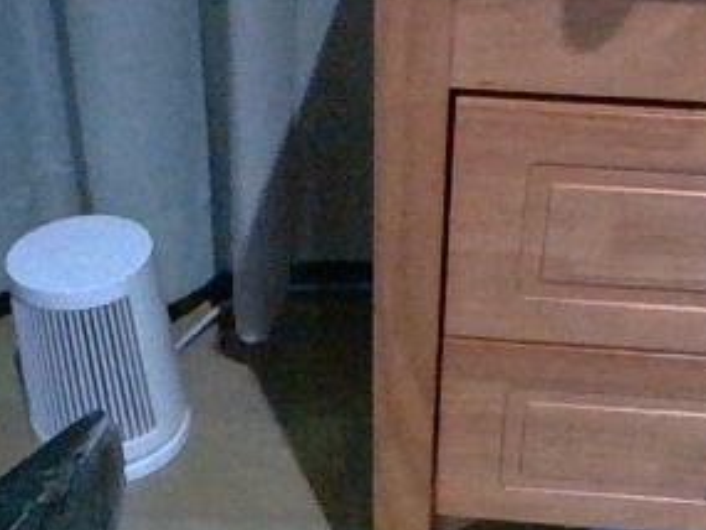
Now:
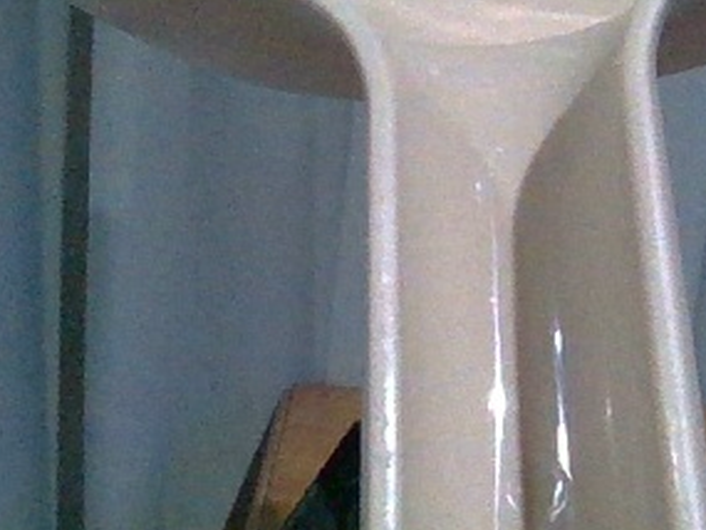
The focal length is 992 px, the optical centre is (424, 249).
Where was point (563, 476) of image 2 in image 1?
moved
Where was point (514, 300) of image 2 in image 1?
out of view
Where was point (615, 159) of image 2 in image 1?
moved
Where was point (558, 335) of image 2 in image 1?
out of view
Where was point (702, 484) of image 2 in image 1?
moved
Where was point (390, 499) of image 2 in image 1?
moved
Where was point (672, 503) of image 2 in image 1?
moved
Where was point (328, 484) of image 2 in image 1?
on the gripper
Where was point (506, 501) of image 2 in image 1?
out of view
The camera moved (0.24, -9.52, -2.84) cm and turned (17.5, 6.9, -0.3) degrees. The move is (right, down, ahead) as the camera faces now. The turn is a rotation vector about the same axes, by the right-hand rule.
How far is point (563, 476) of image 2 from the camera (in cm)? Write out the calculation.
Match in image 1: it moved, so can't triangulate
Depth by eye ≈ 9.1 cm
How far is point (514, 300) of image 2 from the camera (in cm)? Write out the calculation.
Match in image 1: out of view, so can't triangulate
Depth by eye ≈ 10.4 cm
